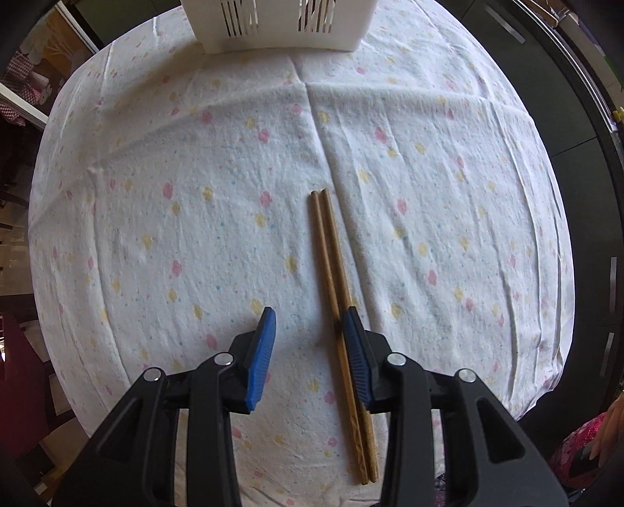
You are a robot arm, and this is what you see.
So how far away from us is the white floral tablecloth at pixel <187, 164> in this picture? around 5.2 in
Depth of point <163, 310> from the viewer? around 5.1 in
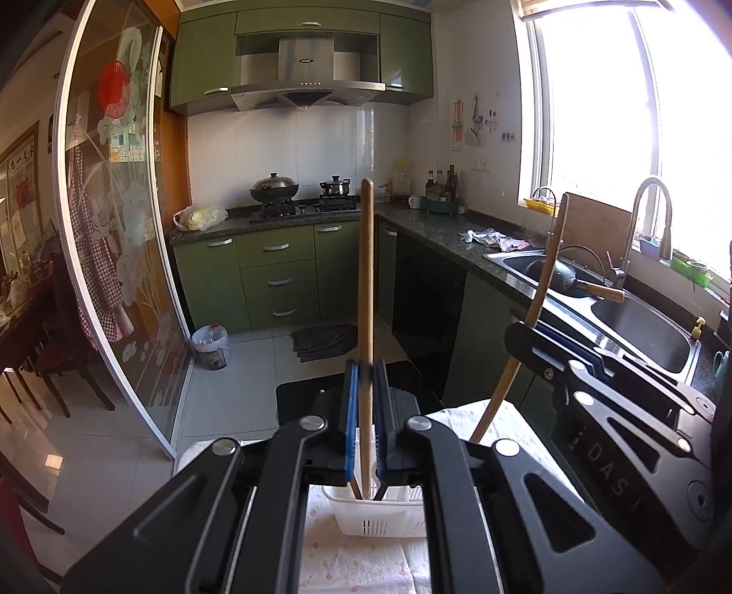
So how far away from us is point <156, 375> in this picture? around 41.2 in
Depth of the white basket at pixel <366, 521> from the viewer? around 8.5 in
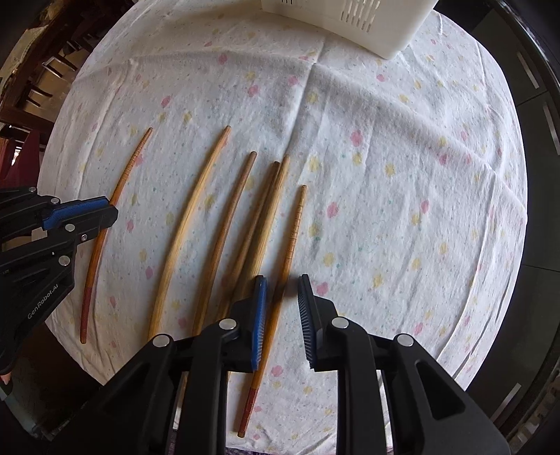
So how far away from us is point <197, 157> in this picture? around 5.1 in
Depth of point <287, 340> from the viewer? around 5.2 in
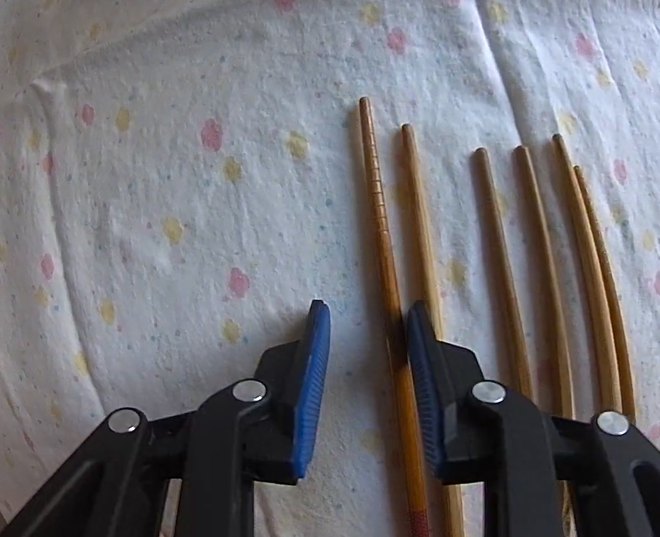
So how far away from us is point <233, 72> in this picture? around 5.1 in
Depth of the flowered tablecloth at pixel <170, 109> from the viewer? around 5.2 in
